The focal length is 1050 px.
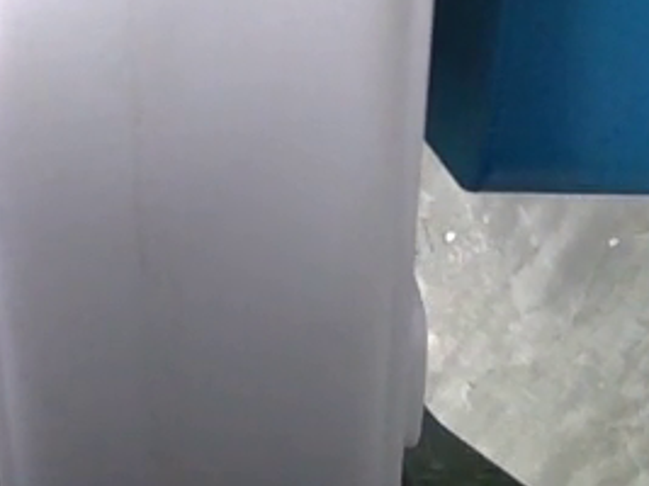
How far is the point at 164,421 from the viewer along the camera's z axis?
0.074 m

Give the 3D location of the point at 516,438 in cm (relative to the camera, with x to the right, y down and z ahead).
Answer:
(5.8, 6.0, 32.6)

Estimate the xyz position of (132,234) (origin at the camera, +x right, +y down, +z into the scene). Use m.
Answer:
(-0.013, -0.001, 0.069)

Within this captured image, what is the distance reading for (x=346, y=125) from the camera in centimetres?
6.7

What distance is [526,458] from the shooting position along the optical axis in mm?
329

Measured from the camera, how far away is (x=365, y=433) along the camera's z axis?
0.077 meters

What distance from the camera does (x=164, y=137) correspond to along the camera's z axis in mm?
66

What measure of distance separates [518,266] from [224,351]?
0.770 feet

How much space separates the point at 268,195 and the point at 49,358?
0.063ft

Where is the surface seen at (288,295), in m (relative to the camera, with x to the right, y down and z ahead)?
(-0.003, 0.004, 0.071)

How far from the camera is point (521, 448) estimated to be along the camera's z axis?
328 millimetres

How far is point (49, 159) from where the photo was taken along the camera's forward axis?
66 mm

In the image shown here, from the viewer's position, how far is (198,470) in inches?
2.98

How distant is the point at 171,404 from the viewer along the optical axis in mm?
73
